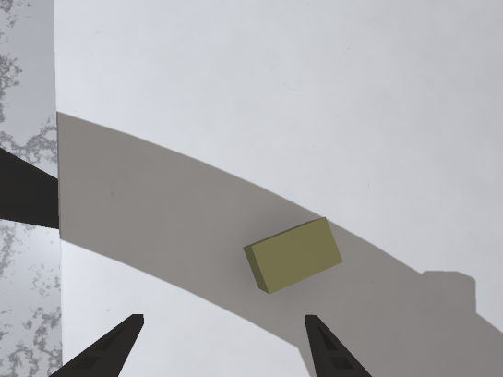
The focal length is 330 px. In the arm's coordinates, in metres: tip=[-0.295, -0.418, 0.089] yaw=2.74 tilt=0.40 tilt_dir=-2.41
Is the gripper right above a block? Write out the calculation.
Block: at (293, 255)
Going straight down, the gripper lands at: (209, 286)
Offset right in the picture ≈ 0.056 m
Offset up in the picture ≈ 0.025 m
Picture right, in the arm's axes = (cos(yaw), sin(yaw)) = (cos(2.74), sin(2.74)) = (-0.920, 0.391)
Picture up, in the arm's axes = (-sin(yaw), cos(yaw)) = (-0.391, -0.920)
Move = offset right × picture right + offset up × picture up = 0.056 × (-0.920, 0.391) + 0.025 × (-0.391, -0.920) = (-0.061, -0.001) m
Target = tip + move = (-0.295, -0.418) + (-0.061, -0.001) = (-0.356, -0.419) m
Distance to move = √((-0.061)² + (-0.001)²) = 0.061 m
Lined up (within 0.02 m)? 0.061 ≥ 0.02, so no
